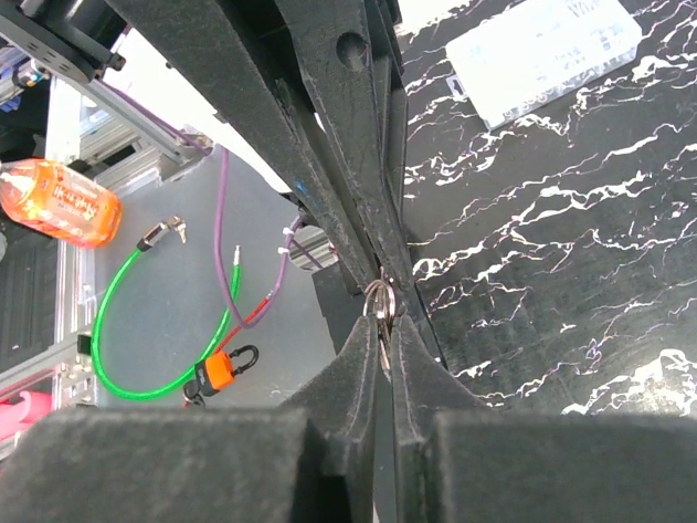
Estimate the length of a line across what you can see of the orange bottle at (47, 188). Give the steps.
Physical span ≈ 10.4 cm
Edges: (32, 227), (58, 162)
Span in the image = √((58 − 32)² + (227 − 162)²) = 70 px
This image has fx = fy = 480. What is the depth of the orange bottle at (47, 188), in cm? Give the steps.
Distance from the camera = focal length × physical span / span in the image = 480 × 10.4 / 70 = 71.3 cm
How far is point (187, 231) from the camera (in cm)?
74.7
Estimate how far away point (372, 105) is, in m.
0.130
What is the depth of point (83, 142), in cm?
89.5
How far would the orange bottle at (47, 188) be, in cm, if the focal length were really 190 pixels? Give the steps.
Distance from the camera = focal length × physical span / span in the image = 190 × 10.4 / 70 = 28.2 cm
